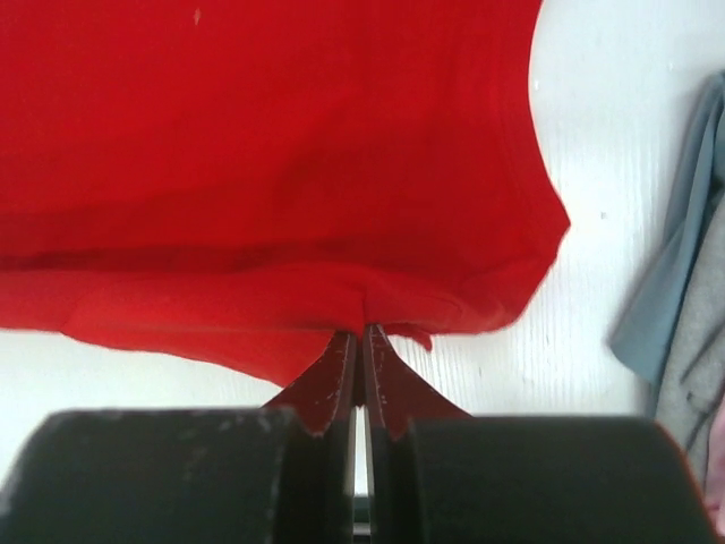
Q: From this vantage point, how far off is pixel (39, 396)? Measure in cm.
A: 34.8
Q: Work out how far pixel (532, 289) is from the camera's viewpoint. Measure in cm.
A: 26.4
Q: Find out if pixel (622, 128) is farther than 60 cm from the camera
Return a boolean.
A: false
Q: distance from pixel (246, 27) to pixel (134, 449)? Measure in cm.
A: 28.2
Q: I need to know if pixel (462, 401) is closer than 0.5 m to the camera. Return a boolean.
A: true
